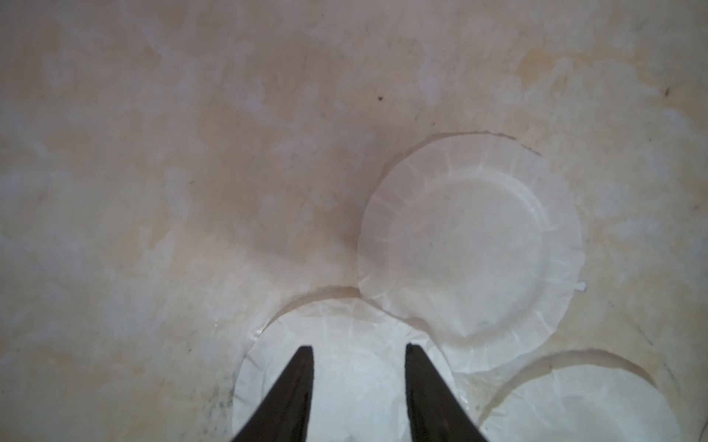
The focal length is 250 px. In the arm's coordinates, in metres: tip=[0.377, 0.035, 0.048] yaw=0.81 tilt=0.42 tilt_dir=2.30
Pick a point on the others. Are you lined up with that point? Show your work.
Others: at (470, 248)
Spot straight below the gripper: (355, 315)
Gap right in the image ≈ 0.062 m
Gap up in the image ≈ 0.032 m
Image right, in the arm's axes = (cos(yaw), sin(yaw)) = (cos(0.81), sin(0.81)) = (0.689, 0.724)
Image up, in the arm's axes = (-sin(yaw), cos(yaw)) = (-0.724, 0.689)
Move = gap right × image right + gap up × image up = 0.062 × (0.689, 0.724) + 0.032 × (-0.724, 0.689) = (0.020, 0.067) m
New position = tip + move = (0.377, 0.035) + (0.020, 0.067) = (0.397, 0.102) m
Length of the move = √(0.020² + 0.067²) = 0.070 m
Lined up (within 0.02 m)? 0.070 ≥ 0.02, so no
